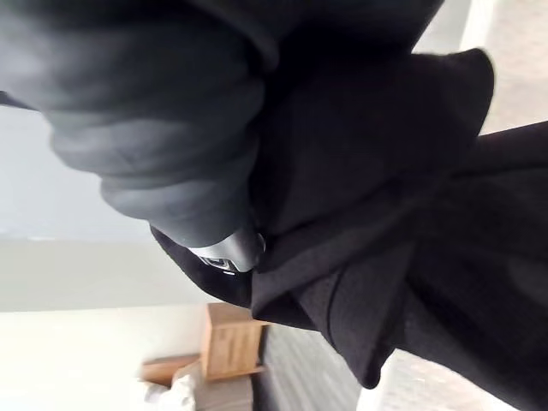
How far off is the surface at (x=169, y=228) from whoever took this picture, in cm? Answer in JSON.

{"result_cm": 8.3}

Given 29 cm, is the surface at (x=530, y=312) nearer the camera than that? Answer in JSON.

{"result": true}

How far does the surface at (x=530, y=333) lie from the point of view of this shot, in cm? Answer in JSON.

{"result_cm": 12.5}

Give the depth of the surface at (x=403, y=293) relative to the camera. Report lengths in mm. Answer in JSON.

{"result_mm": 111}

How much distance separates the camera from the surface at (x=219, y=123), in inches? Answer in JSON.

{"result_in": 2.6}

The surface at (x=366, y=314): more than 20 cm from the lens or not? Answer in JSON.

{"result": false}

